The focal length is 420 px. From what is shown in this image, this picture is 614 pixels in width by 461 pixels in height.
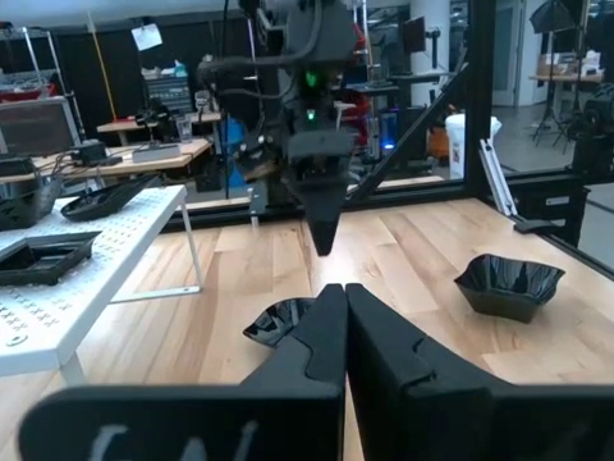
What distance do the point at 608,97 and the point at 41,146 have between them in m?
3.015

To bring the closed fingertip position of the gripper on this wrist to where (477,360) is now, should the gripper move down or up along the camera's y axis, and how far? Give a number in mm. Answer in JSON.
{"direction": "down", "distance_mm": 90}

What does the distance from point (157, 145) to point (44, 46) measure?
2412 millimetres

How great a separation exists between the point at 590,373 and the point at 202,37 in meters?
4.289

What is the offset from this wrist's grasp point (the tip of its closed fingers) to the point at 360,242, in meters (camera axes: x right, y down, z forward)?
(0.068, -0.002, 0.511)

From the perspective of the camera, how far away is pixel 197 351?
1.347ft

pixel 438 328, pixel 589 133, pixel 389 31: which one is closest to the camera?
pixel 438 328

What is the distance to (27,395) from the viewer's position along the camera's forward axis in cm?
36.0

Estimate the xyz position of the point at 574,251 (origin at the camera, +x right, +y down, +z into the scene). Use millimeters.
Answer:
(345, 27, 527)

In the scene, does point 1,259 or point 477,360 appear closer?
point 1,259

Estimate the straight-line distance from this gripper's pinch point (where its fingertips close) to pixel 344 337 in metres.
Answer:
0.035

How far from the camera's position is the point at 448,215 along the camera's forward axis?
0.695m

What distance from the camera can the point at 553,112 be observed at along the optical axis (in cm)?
402.3

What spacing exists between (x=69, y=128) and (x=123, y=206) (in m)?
2.838

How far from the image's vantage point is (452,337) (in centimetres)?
38.1

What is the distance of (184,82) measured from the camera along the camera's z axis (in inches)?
140.60

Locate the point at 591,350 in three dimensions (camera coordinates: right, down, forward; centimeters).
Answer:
(24.3, 10.2, 34.7)

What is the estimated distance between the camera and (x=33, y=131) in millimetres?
2650

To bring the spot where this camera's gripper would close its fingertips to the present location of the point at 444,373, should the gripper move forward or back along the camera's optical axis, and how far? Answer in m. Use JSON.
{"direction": "back", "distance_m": 0.048}

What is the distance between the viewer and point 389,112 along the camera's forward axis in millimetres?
3932

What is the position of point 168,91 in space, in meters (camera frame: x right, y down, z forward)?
(-1.190, -1.189, 3.553)

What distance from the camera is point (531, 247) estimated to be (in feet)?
1.815

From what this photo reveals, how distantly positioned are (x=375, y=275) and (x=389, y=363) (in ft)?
1.501

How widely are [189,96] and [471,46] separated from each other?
3252mm

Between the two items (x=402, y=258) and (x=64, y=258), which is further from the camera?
(x=402, y=258)

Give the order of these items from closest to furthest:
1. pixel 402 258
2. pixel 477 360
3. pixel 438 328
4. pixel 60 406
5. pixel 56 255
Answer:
pixel 60 406 < pixel 56 255 < pixel 477 360 < pixel 438 328 < pixel 402 258

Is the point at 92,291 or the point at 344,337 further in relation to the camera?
the point at 92,291
